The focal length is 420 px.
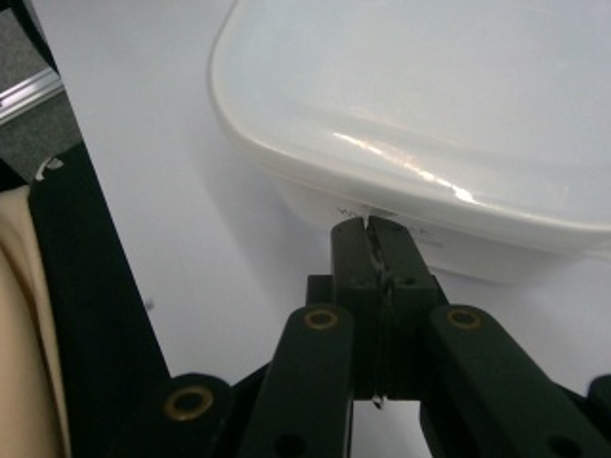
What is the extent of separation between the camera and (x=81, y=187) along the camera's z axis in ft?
0.875

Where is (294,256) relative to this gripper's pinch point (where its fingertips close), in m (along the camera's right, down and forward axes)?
(-0.020, 0.004, 0.039)

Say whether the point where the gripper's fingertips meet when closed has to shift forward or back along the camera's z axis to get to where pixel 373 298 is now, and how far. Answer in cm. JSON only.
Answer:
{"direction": "back", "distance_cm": 3.4}

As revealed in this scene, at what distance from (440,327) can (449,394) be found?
10 mm

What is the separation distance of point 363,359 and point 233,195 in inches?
3.95

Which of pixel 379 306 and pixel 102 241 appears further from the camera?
pixel 102 241

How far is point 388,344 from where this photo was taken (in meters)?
0.078

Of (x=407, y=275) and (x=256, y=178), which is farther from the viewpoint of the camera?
(x=256, y=178)

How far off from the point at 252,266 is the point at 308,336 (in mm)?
88

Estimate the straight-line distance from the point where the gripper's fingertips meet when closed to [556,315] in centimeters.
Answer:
6.7

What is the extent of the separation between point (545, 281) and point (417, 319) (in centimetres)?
7.1

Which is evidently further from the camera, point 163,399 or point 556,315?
point 556,315

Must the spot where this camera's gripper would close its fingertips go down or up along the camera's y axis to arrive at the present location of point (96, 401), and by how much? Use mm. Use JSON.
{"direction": "down", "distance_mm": 81}

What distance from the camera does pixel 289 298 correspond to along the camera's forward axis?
0.482ft

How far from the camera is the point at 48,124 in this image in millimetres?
1097

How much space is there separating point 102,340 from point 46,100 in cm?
114.5

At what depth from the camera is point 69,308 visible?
0.238 metres

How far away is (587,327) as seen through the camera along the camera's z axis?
128 mm

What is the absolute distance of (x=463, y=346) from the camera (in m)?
0.063

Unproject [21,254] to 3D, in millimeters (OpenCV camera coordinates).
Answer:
(-173, 16, 264)

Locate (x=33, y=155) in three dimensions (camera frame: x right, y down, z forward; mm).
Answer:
(-673, -183, 1068)

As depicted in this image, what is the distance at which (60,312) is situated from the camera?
23.9 centimetres

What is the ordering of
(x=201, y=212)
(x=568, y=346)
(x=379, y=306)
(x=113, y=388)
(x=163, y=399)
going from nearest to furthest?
(x=163, y=399)
(x=379, y=306)
(x=568, y=346)
(x=201, y=212)
(x=113, y=388)

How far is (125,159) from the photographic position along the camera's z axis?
0.180 meters

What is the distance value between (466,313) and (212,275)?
10.4 centimetres

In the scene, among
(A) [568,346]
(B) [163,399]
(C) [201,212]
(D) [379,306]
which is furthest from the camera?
(C) [201,212]

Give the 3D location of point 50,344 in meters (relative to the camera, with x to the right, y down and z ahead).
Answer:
(-0.136, 0.062, 0.230)
